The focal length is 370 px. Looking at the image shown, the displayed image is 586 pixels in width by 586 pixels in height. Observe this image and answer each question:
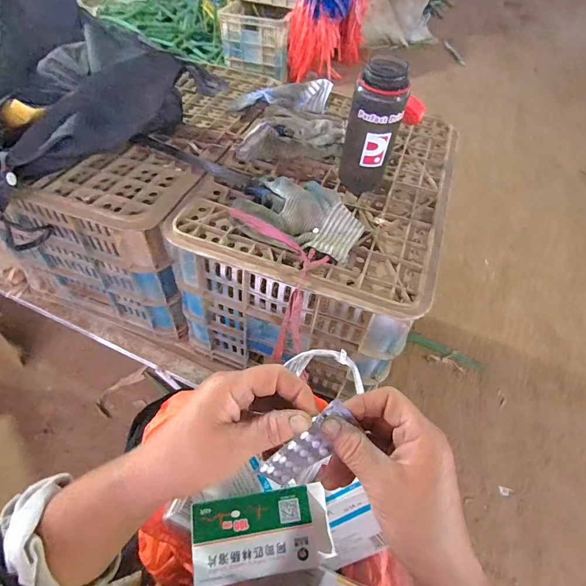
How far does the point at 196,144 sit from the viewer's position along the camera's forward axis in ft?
1.944

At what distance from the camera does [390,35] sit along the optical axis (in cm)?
231.1

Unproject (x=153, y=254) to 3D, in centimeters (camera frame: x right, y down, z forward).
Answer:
(-20.0, -5.3, 52.1)

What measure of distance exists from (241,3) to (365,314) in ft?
7.036

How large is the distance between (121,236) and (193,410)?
1.102 ft

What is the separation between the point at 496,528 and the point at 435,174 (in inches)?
28.46

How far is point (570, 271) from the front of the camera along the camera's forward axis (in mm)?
1244

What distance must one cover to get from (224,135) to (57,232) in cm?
30.0

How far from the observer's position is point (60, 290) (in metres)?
0.677

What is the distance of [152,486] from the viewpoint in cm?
23.5

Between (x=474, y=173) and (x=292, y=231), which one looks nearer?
(x=292, y=231)

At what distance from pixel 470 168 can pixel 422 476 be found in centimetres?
169.0

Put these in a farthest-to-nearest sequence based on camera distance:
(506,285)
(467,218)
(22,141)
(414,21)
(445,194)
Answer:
(414,21), (467,218), (506,285), (445,194), (22,141)

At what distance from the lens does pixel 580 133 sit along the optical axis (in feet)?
6.111

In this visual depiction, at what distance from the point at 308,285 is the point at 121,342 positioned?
17.26 inches

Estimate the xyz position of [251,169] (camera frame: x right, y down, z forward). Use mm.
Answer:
(-64, -187, 562)

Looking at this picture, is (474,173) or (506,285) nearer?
(506,285)

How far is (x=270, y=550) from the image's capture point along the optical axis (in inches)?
12.14

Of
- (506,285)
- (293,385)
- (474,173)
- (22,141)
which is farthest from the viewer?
(474,173)

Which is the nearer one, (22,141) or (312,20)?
(22,141)

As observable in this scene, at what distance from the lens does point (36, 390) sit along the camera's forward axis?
0.908 m

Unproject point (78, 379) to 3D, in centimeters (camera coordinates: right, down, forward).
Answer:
(-53.9, 21.9, 90.0)

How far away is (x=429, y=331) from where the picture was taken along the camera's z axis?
105.3 centimetres
